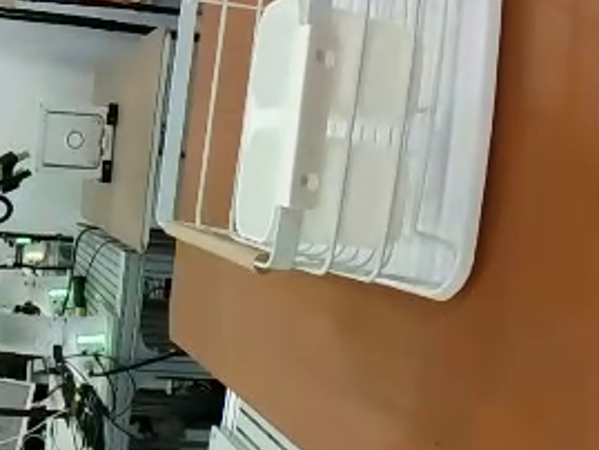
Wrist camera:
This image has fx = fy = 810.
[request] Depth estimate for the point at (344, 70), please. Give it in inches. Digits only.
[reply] 20.1
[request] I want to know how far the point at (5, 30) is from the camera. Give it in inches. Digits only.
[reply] 117.8
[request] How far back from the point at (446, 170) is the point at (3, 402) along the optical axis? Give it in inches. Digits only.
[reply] 87.2
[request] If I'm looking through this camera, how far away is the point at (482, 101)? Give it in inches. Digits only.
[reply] 21.3
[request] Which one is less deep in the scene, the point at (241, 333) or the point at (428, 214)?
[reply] point at (428, 214)
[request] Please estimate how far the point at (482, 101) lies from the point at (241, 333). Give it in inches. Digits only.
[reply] 22.8
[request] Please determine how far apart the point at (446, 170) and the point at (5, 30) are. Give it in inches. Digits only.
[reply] 111.0
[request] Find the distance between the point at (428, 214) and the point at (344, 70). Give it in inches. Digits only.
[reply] 5.2
